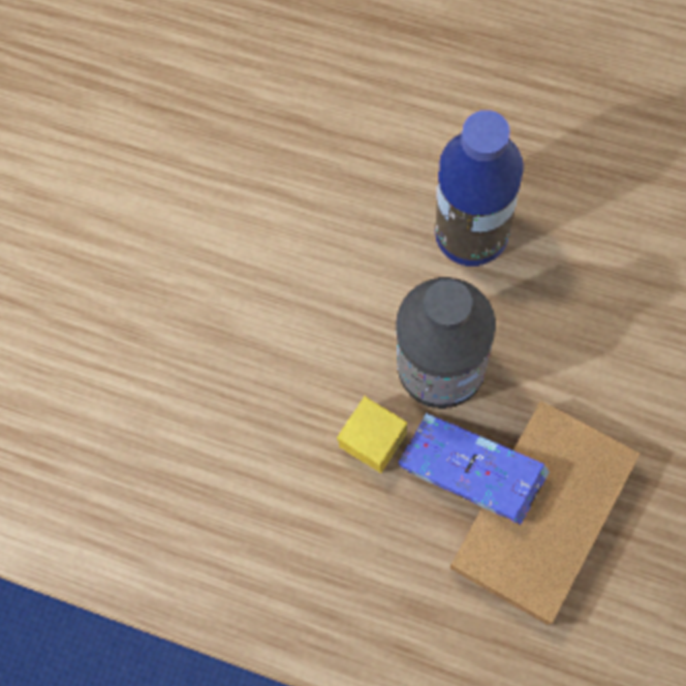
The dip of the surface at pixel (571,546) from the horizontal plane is 0 degrees.
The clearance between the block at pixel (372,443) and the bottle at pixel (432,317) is 2.4 cm.
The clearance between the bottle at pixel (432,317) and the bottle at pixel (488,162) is 4.8 cm.
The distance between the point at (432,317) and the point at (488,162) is 11.0 cm.
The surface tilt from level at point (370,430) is 0 degrees.
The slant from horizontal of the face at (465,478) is 26 degrees.
